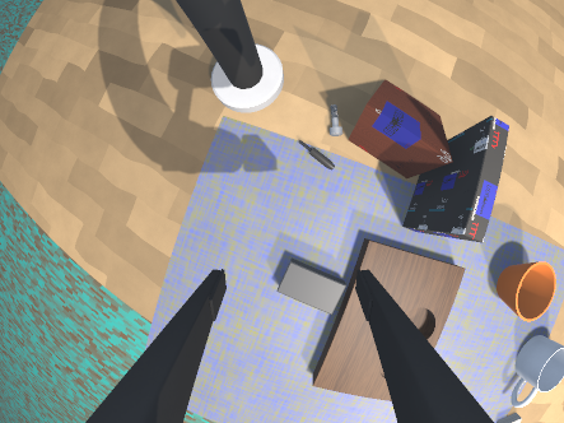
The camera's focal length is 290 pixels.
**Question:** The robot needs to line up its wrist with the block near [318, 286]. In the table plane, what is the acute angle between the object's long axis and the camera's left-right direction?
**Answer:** 24 deg

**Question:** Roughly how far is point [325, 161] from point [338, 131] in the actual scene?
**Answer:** 36 millimetres

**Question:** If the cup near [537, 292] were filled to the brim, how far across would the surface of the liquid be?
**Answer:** 69 millimetres

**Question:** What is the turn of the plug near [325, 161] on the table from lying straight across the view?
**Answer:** 40 deg

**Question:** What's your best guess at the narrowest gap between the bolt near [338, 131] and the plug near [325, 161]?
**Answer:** 23 millimetres

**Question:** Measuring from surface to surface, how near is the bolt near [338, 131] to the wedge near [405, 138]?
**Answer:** 8 millimetres

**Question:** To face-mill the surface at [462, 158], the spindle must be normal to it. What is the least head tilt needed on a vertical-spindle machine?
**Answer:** 90 deg

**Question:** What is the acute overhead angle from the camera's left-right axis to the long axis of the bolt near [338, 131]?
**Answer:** 87 deg

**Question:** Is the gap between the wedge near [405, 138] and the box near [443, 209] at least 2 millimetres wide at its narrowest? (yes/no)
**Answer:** yes

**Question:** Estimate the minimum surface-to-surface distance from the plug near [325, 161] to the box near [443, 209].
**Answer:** 100 millimetres

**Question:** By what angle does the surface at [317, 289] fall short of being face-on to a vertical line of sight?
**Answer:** 0 deg

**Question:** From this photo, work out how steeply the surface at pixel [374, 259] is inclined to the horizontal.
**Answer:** 0 deg

